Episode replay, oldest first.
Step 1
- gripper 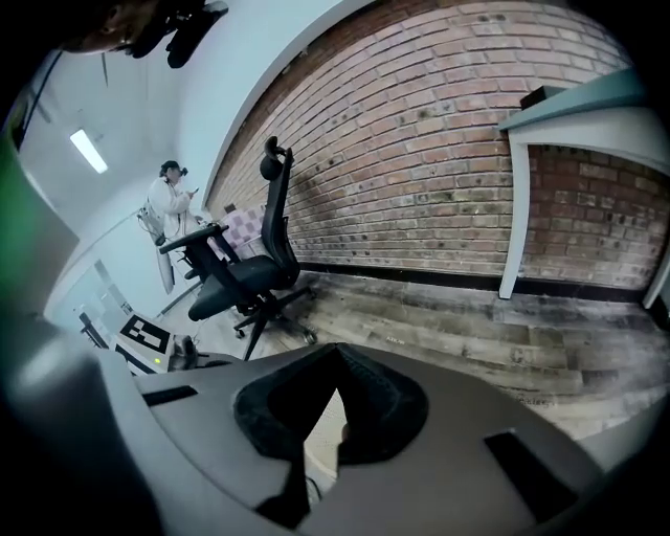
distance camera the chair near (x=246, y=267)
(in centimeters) 85.8
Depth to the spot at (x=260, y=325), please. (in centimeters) 87.1
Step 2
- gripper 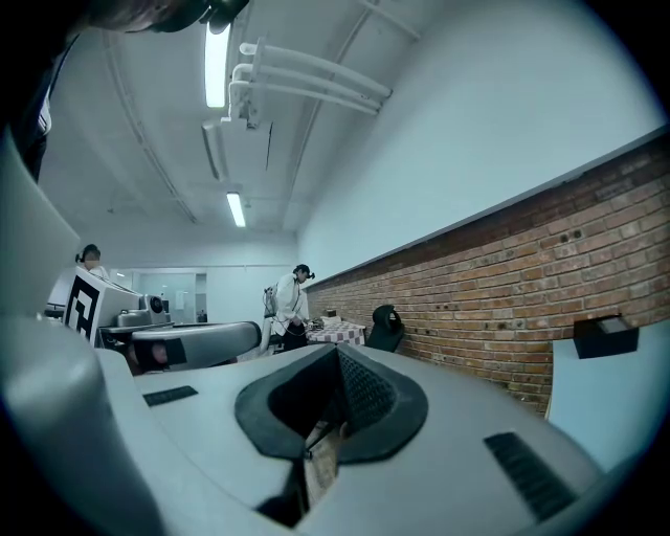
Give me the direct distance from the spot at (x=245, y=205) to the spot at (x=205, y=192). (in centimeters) 93.4
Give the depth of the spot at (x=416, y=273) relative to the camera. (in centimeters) 112.1
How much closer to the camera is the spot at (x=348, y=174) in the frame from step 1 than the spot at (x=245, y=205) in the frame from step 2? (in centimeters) 186.3
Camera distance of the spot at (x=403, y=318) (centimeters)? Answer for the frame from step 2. 122.5
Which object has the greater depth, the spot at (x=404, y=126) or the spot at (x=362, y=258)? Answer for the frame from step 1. spot at (x=362, y=258)
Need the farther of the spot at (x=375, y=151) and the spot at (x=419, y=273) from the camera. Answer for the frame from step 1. spot at (x=419, y=273)
